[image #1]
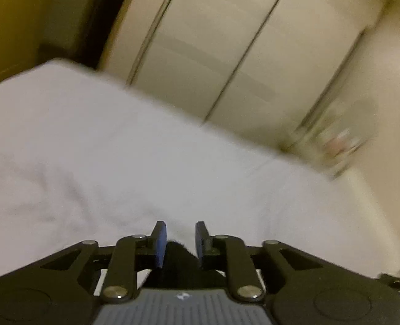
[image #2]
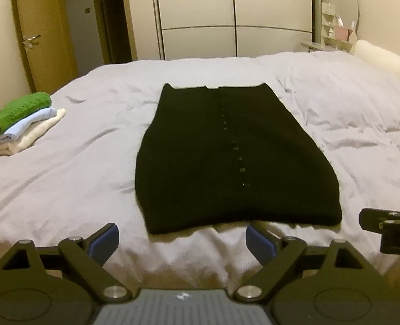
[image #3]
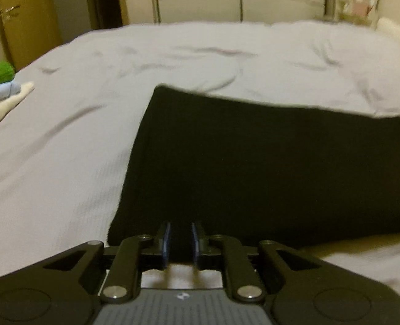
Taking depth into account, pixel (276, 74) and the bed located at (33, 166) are 508 mm apart.
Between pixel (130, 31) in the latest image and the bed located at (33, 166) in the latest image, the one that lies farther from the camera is pixel (130, 31) in the latest image.
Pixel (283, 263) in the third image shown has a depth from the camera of 74 mm.
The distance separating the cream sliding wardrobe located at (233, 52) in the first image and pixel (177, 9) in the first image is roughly 596 mm.
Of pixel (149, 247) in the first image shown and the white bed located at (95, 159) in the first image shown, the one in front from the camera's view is pixel (149, 247) in the first image shown.
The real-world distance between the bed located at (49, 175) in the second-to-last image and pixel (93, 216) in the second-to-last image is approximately 199 mm.
